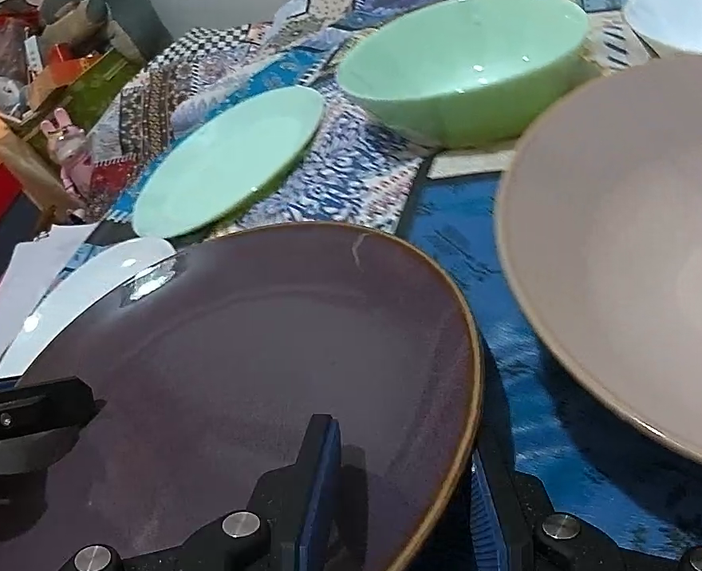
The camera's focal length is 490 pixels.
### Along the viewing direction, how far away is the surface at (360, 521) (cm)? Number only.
10.5

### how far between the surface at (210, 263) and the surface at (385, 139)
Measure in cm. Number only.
13.0

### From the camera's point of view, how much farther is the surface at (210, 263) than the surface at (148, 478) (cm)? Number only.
6.6

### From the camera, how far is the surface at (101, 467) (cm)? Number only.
15.3

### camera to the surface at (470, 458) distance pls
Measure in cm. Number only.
10.3

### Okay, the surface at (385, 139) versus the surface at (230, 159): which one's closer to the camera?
surface at (385, 139)

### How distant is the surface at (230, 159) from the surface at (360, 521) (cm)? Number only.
34.8

